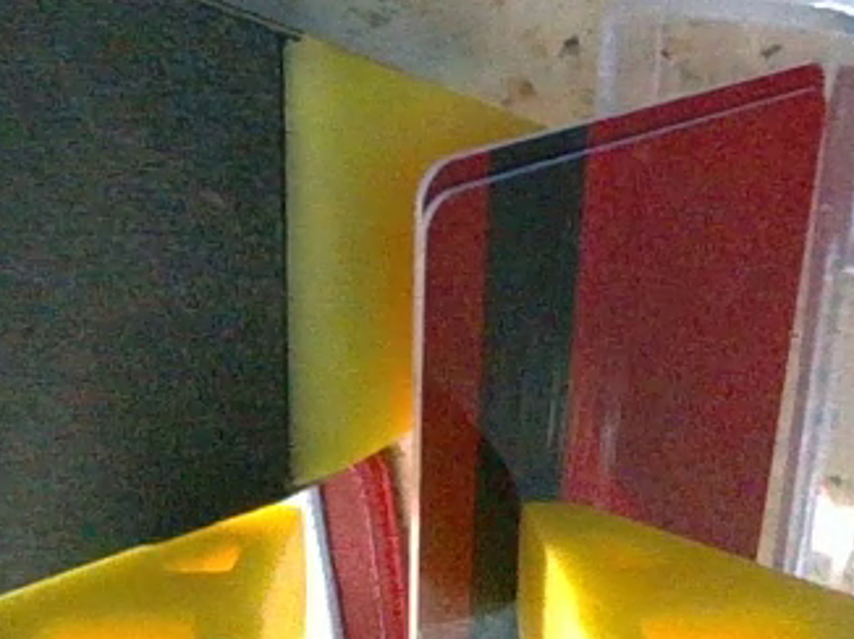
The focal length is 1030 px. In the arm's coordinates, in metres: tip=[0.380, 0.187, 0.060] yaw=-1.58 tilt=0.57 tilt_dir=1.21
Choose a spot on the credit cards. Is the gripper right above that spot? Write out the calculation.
Credit cards: pixel (653, 292)
Going straight down, the gripper lands at: (409, 550)
Gap right in the picture ≈ 0.016 m
Gap up in the picture ≈ 0.023 m
Picture right, in the arm's axes = (cos(yaw), sin(yaw)) = (cos(-1.58), sin(-1.58)) = (-0.009, -1.000)
Picture up, in the arm's axes = (-sin(yaw), cos(yaw)) = (1.000, -0.009)
Move = gap right × picture right + gap up × picture up = 0.016 × (-0.009, -1.000) + 0.023 × (1.000, -0.009) = (0.023, -0.016) m
Target = tip + move = (0.380, 0.187) + (0.023, -0.016) = (0.403, 0.171) m
Length of the move = √(0.023² + (-0.016)²) = 0.028 m
Lined up (within 0.02 m)? 0.028 ≥ 0.02, so no
